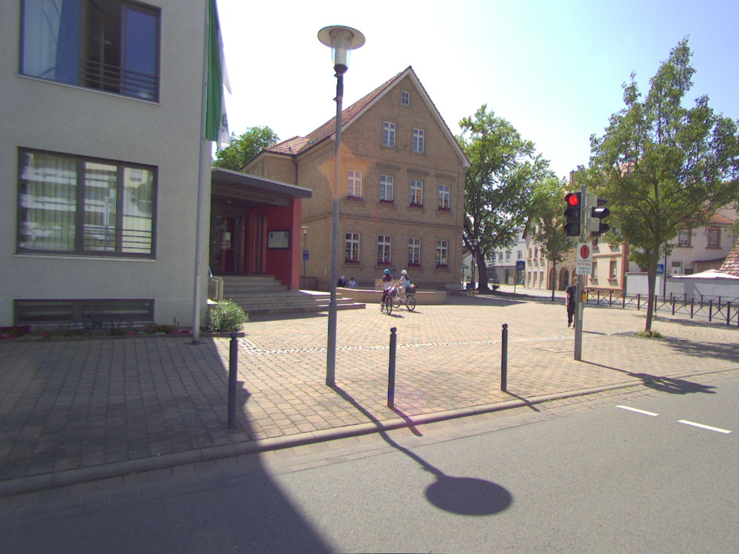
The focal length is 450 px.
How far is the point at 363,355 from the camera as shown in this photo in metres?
7.97

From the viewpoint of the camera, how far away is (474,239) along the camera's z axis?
40.9m

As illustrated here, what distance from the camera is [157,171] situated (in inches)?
397

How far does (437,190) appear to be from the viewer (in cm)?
3769

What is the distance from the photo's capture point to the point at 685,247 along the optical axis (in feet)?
138

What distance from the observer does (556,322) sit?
1486 cm

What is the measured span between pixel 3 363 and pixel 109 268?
370 centimetres

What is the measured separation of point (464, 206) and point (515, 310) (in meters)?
23.2

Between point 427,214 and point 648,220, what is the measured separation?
21.5 metres

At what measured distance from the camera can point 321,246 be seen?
30976 millimetres

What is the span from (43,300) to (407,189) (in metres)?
25.7

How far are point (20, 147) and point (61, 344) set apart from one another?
4.08m

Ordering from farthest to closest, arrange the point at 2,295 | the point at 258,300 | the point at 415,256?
the point at 415,256 → the point at 258,300 → the point at 2,295

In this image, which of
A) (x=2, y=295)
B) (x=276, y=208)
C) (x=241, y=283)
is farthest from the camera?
(x=276, y=208)

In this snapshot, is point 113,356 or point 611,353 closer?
point 113,356

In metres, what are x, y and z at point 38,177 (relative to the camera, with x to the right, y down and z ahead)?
(-6.64, -1.94, 9.54)

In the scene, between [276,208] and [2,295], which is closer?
[2,295]

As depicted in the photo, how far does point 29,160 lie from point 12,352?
4.50m

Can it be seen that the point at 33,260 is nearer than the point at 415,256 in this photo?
Yes

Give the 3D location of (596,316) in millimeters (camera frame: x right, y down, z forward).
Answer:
(9301, 1536, 18146)

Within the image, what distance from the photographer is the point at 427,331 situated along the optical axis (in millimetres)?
11321

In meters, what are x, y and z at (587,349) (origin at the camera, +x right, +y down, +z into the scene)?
(4.67, 1.49, 9.50)

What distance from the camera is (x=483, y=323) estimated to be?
44.5 feet
